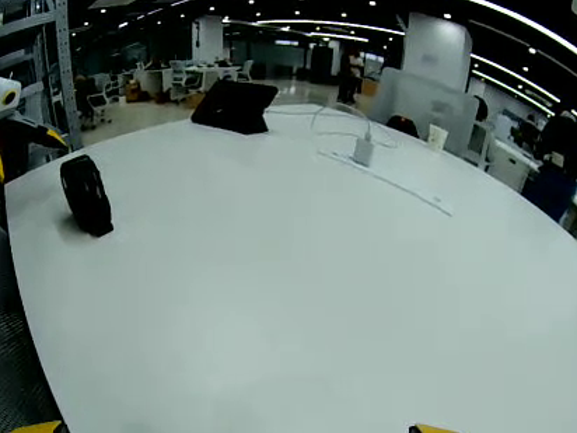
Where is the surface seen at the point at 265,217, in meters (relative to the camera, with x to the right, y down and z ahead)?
(-0.028, 0.002, 0.361)

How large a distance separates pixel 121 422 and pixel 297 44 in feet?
20.329

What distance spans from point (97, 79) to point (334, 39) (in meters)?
4.276

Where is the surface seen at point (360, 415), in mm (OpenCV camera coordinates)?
(55, 131, 166)

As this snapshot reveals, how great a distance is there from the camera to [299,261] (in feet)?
0.980

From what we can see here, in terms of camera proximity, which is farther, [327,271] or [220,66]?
[220,66]

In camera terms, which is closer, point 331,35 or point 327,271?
point 327,271

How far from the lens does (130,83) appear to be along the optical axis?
385.8 centimetres

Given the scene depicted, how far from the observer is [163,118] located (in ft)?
10.008

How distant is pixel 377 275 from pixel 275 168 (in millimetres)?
273

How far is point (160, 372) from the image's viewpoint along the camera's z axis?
0.170m

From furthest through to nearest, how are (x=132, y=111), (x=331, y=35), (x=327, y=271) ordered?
(x=331, y=35)
(x=132, y=111)
(x=327, y=271)

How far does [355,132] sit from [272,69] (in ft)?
16.953

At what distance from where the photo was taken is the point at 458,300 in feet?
0.939

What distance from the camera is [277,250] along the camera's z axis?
31.0cm

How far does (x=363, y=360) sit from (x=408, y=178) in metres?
0.463

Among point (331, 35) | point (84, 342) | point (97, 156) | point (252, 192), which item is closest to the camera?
point (84, 342)

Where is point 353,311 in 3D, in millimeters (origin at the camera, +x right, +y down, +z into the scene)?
(60, 82, 250)

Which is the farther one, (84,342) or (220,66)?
(220,66)

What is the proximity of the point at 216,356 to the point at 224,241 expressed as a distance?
14.2cm

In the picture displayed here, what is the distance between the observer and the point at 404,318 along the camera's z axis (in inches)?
9.90

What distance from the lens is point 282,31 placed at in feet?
16.438

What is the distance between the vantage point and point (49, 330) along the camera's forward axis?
0.578ft
